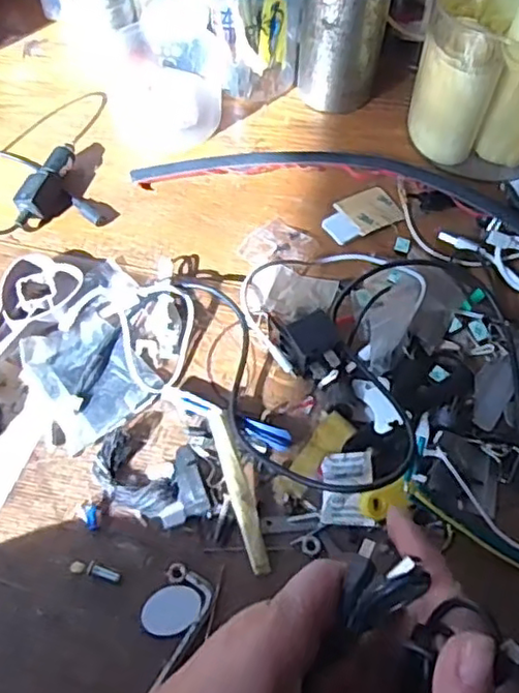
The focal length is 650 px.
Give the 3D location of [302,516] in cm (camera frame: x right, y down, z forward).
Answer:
(2.3, 9.3, 38.0)

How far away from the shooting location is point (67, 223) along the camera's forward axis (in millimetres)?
486

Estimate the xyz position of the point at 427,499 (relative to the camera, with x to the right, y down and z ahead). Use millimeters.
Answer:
(89, 79, 365)

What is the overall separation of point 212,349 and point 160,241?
0.329 ft

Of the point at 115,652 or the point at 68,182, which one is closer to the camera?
the point at 115,652

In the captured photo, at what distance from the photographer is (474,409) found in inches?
16.34

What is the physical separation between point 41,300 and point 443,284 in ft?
0.887

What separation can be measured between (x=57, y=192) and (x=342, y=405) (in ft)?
0.915

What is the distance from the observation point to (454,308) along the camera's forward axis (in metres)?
0.444

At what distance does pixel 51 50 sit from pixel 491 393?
0.490m

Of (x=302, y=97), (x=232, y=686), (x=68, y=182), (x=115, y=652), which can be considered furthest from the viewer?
(x=302, y=97)

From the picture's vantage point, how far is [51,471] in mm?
391

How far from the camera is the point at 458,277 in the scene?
0.453m

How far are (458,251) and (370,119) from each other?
0.152 metres

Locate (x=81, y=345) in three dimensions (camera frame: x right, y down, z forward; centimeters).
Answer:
(-11.7, -0.1, 42.4)

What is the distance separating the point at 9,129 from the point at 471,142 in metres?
0.384

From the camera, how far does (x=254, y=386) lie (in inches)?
16.72

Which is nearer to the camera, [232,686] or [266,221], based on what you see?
[232,686]

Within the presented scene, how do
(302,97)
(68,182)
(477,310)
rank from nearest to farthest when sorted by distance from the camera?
(477,310)
(68,182)
(302,97)

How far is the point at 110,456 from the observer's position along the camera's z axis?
388 millimetres

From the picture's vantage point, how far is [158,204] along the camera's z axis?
1.637 ft

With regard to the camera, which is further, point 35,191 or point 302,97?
point 302,97

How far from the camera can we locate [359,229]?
18.98 inches
